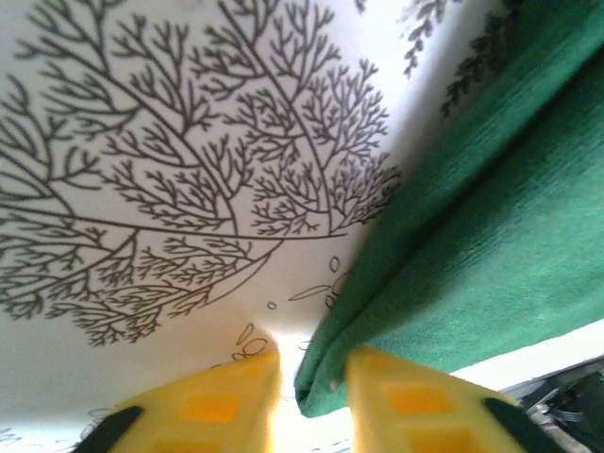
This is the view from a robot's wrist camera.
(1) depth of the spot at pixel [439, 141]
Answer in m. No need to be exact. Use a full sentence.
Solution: Looking through the camera, the spot at pixel [439, 141] is about 0.06 m away.
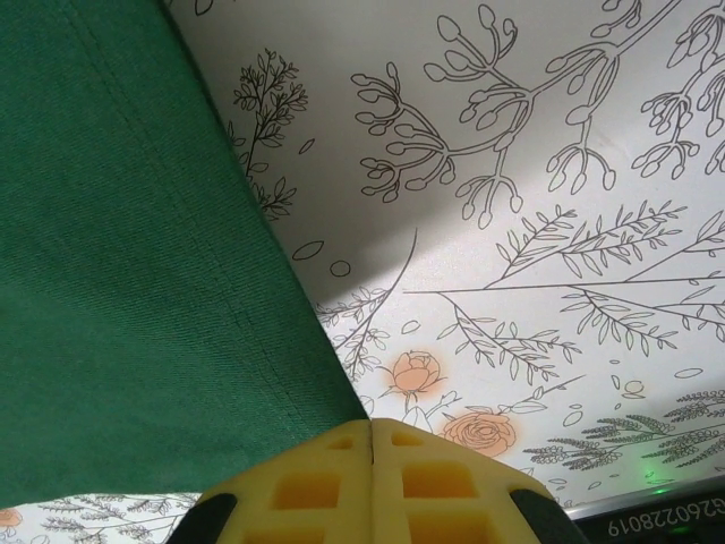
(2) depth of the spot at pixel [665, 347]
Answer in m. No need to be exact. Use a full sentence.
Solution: Looking through the camera, the spot at pixel [665, 347] is about 0.14 m away.
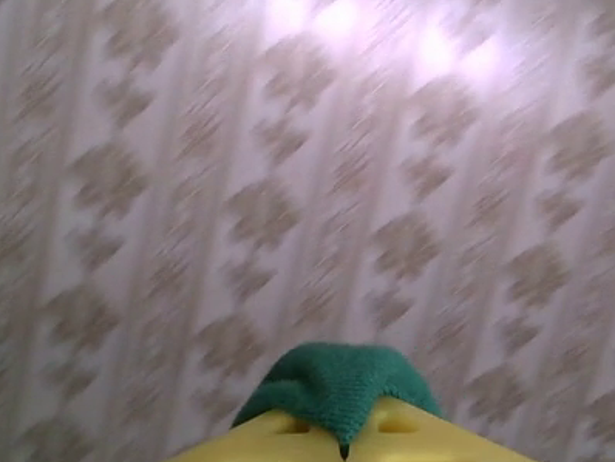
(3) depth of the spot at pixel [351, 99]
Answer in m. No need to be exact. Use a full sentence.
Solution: Looking through the camera, the spot at pixel [351, 99] is about 0.54 m away.
